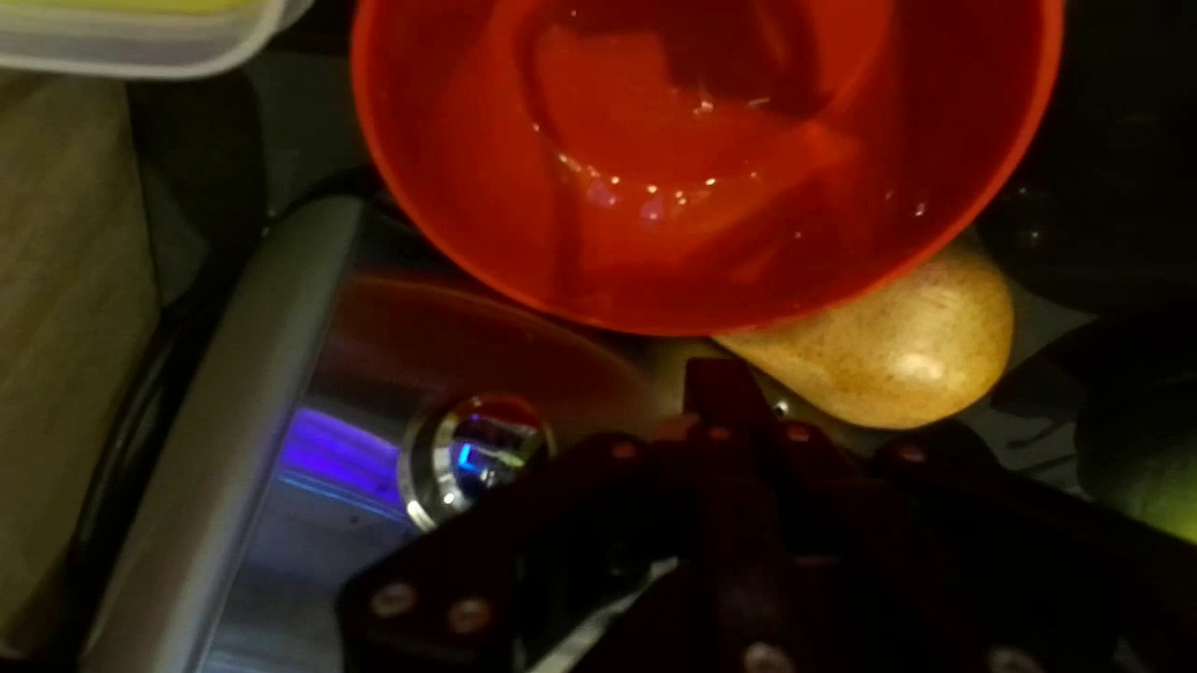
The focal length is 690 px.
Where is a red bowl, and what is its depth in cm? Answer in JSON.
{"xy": [687, 164], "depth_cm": 19.4}
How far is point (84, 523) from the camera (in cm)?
29.1
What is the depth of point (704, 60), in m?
0.177
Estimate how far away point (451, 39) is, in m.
0.160
